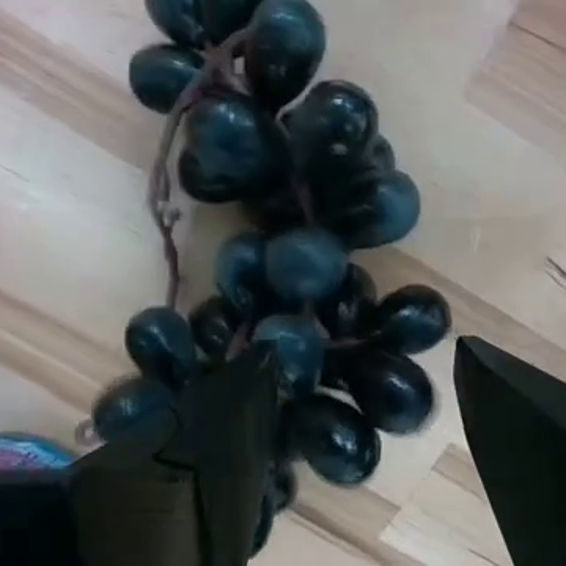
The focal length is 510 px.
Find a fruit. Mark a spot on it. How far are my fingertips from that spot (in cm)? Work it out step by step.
Where the fingertips would meet: at (377, 367), depth ≈ 10.9 cm
Fruit: at (286, 44), depth ≈ 10.3 cm
Forward = object depth - fingertip depth = 10.3 - 10.9 = -0.6 cm
Right of the fingertips ≈ -1.9 cm
Down from the fingertips ≈ -6.6 cm
Straight-line distance = √(forward² + right² + down²) = √((-0.6)² + (-1.9)² + (-6.6)²) = 6.9 cm
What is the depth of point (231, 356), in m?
0.130
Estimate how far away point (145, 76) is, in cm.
12.3
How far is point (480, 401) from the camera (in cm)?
9.4
